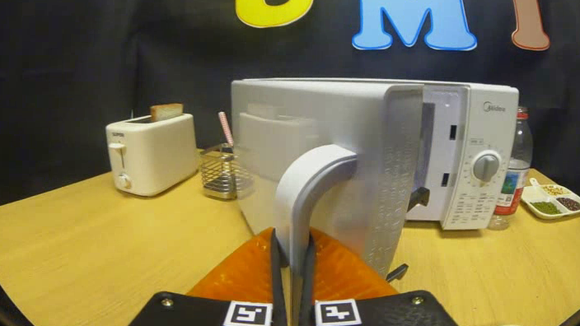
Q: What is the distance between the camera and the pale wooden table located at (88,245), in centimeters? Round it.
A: 30 centimeters
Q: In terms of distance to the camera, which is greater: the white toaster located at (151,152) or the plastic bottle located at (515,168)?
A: the white toaster
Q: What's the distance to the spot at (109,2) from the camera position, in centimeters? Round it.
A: 64 centimeters
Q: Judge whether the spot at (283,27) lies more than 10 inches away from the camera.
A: yes
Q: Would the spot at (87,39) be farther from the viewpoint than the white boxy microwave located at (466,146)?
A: yes
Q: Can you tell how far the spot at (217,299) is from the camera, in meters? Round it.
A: 0.09 meters
